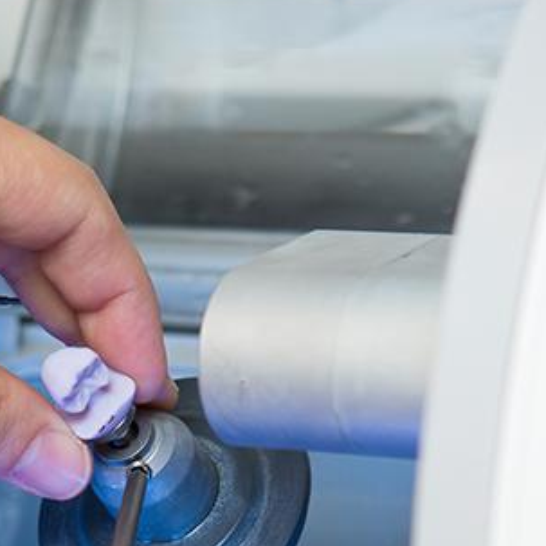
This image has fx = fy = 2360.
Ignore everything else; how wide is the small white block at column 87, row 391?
1.7 cm
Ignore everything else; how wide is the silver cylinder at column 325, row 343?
5.3 cm
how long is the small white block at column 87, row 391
2.4 cm
